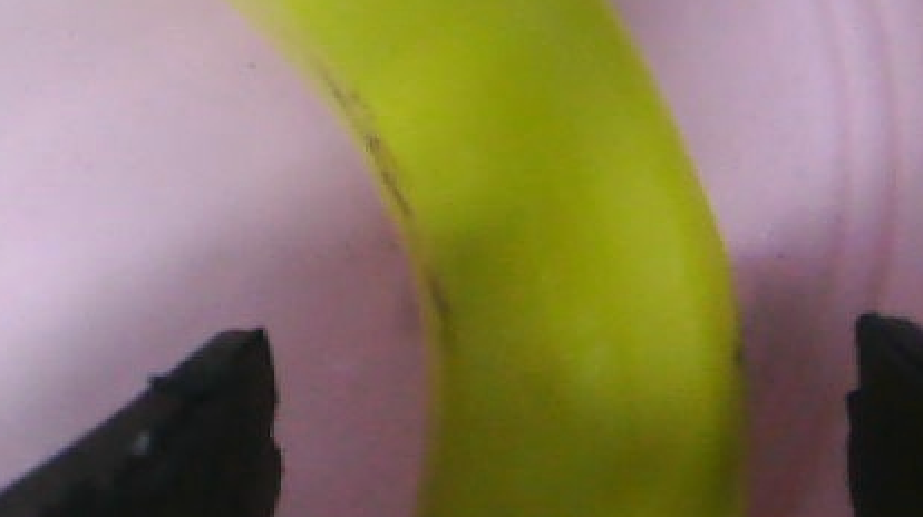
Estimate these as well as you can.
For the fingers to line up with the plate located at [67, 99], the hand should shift 66 millimeters to the left.
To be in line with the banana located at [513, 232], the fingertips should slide 5 millimeters to the left.
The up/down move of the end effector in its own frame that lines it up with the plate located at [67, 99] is 24 millimeters up.
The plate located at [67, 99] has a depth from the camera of 151 millimeters.
